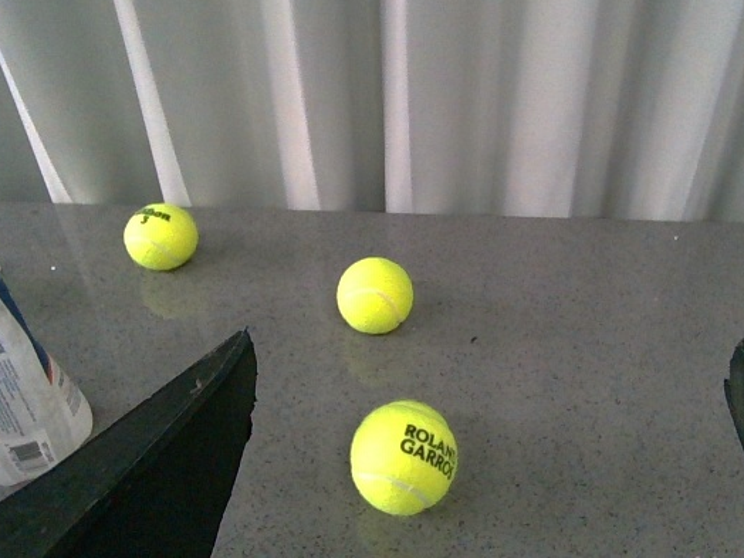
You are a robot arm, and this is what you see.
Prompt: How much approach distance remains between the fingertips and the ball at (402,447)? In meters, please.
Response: The ball at (402,447): 0.146 m.

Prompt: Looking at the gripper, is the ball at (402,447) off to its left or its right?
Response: Left, I think.

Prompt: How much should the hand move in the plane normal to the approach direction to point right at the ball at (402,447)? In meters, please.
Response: Shift 0.029 m left and 0.212 m down.

